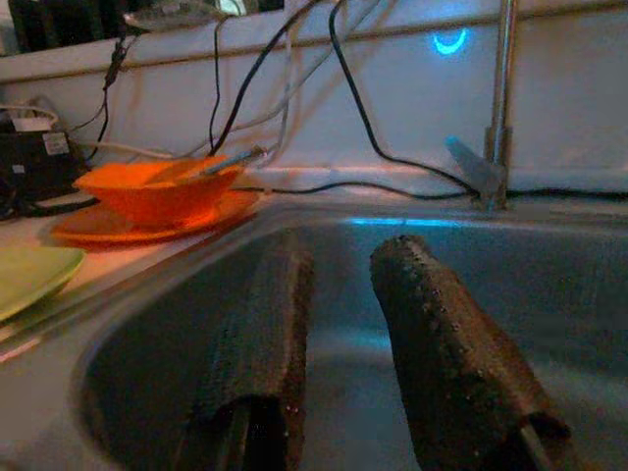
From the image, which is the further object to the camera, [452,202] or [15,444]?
[452,202]

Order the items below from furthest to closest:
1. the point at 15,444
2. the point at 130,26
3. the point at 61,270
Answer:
the point at 130,26, the point at 61,270, the point at 15,444

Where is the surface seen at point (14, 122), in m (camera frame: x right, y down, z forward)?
(-0.493, -0.178, 0.645)

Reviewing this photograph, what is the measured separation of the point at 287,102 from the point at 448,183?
0.754ft

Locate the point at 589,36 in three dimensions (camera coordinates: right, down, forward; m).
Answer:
(0.275, -0.193, 0.391)

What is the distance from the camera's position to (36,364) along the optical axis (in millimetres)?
203

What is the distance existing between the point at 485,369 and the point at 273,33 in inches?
20.41

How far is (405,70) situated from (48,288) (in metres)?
0.420

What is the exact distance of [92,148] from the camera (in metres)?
0.698

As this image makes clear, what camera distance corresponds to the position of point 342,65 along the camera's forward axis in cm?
41.3

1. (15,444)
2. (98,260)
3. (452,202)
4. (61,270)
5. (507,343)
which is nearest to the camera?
(507,343)

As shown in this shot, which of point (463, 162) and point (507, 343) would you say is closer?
point (507, 343)

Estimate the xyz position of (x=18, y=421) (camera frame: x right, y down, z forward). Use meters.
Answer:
(-0.122, 0.079, 0.162)

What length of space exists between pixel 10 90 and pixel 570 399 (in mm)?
1001

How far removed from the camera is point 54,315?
25.6 cm

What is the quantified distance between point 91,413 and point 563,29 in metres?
0.507

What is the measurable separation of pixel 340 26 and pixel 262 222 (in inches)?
9.81

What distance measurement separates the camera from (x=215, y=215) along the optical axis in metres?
0.444

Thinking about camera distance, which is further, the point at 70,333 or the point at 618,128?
the point at 618,128

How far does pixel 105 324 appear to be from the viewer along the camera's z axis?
0.806 ft

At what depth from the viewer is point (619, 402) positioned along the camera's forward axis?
373mm

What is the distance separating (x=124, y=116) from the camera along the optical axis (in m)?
0.647

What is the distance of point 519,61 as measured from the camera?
0.416m
